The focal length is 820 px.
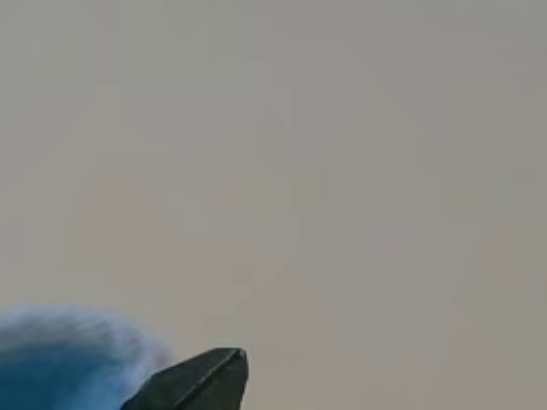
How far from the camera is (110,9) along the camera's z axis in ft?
1.134

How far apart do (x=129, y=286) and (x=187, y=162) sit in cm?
5.8

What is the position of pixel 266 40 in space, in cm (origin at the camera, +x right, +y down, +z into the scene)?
(-0.2, -6.4, 33.8)

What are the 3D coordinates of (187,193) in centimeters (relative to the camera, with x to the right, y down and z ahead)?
(-2.7, -0.3, 26.5)

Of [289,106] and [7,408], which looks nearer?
[7,408]

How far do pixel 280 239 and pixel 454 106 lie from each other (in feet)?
0.334

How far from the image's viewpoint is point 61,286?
0.758 feet

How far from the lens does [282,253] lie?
248 millimetres

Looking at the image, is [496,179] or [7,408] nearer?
[7,408]

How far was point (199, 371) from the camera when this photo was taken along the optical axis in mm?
113

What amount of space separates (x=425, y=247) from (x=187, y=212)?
7.5 cm

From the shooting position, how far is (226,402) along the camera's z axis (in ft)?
0.381

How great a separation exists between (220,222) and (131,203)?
1.10 inches

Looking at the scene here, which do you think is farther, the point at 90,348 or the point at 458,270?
the point at 458,270

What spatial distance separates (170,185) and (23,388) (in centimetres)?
10.7

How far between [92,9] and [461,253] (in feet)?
0.597

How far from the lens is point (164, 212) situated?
0.846ft

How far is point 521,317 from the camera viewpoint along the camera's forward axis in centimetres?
23.5

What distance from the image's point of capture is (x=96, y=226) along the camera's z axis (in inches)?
9.88

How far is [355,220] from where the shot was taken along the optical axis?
262 millimetres

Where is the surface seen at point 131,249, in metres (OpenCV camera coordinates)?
(-0.041, 0.014, 0.245)
